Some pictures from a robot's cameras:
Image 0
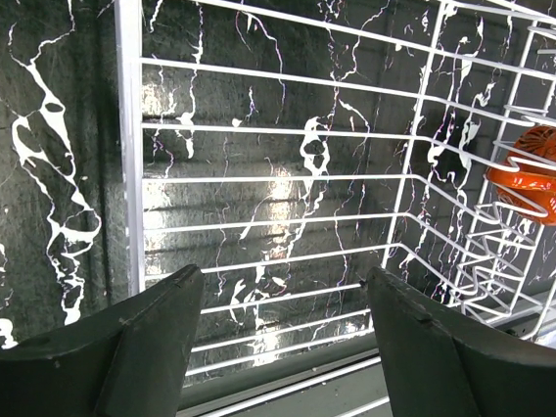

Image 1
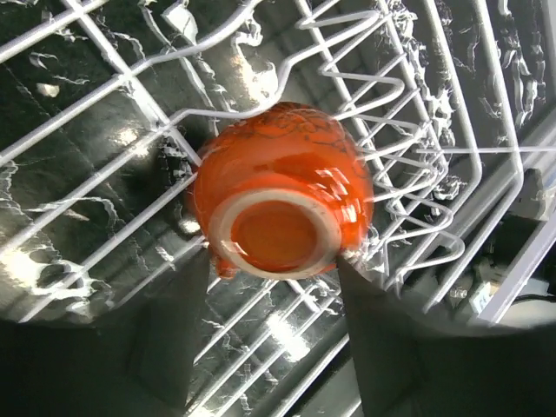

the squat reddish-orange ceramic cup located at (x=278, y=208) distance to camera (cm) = 12.6
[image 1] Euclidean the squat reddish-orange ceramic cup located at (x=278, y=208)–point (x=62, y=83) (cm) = 13.1
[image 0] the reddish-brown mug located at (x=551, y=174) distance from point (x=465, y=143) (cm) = 8.2
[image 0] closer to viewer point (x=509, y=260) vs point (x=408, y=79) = point (x=408, y=79)
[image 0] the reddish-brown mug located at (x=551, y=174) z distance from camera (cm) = 28.1
